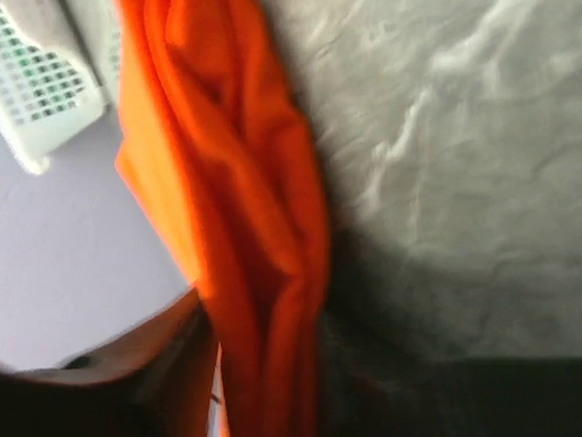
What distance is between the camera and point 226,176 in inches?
4.18

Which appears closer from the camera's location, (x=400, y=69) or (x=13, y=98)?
(x=400, y=69)

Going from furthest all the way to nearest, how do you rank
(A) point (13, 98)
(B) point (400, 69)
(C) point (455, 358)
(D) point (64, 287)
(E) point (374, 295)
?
1. (D) point (64, 287)
2. (A) point (13, 98)
3. (E) point (374, 295)
4. (C) point (455, 358)
5. (B) point (400, 69)

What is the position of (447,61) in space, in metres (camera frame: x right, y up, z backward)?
(0.022, 0.023, -0.065)

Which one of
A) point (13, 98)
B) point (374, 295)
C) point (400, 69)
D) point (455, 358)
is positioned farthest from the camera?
point (13, 98)

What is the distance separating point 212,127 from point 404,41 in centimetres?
5.0

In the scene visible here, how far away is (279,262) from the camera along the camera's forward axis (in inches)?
4.23

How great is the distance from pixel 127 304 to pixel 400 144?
0.761 meters

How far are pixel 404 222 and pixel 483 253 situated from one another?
0.064 ft

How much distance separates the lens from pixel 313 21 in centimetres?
9.0

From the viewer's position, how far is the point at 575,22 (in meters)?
0.048

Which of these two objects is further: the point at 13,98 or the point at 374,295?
the point at 13,98

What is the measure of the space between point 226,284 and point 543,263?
0.221 ft

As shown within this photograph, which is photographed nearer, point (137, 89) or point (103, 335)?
point (137, 89)

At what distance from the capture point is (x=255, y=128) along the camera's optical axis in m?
0.106

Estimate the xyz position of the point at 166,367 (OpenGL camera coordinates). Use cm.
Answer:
(-2.1, -2.5, -7.4)

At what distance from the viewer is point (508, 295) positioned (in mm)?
74

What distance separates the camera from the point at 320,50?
9.2 centimetres

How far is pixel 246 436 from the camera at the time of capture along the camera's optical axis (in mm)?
110

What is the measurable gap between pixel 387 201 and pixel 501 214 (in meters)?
0.029

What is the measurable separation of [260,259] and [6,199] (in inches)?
27.37

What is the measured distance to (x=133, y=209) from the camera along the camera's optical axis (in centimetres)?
73.6

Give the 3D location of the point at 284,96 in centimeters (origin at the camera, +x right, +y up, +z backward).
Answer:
(-0.2, 2.9, -10.7)
